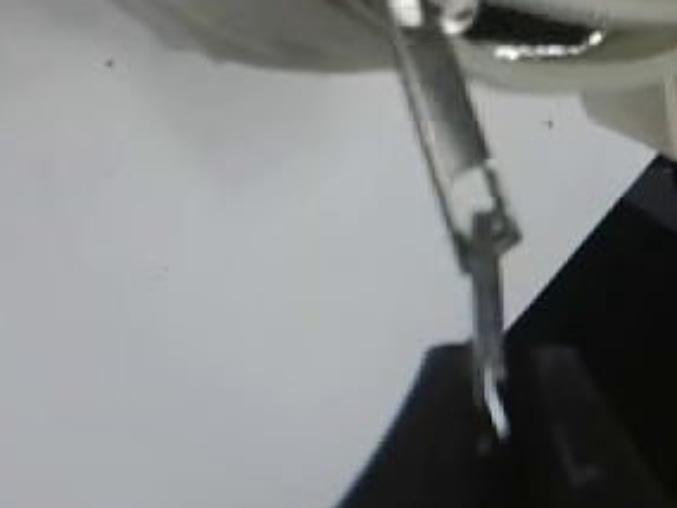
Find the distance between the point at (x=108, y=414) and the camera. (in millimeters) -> 264 millimeters
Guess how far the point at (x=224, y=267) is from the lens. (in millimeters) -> 266 millimeters
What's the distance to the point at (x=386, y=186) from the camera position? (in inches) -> 11.0 inches
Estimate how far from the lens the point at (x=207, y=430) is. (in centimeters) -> 27.4 centimeters
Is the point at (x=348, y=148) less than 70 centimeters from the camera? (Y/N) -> Y
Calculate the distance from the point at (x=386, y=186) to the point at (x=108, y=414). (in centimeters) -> 7.9 centimeters
